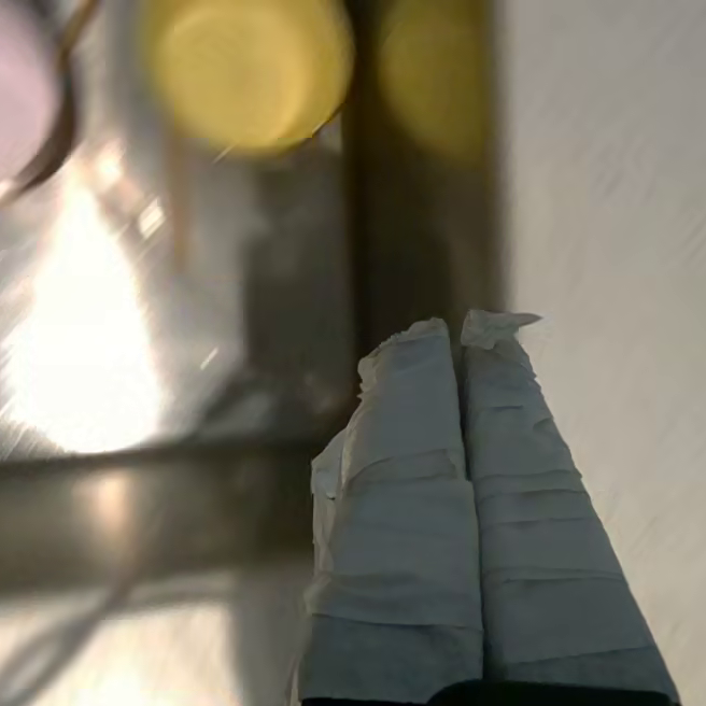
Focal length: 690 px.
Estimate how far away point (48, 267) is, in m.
0.428
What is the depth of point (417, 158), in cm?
34.4
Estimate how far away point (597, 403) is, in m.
0.297
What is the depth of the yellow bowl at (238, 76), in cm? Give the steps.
Actual span ≈ 12.8 cm
Endpoints: (146, 76), (350, 76)
Span in pixels = 350 - 146 = 204 px
Depth = focal length · actual span / span in pixels = 690 · 12.8 / 204 = 43.3 cm
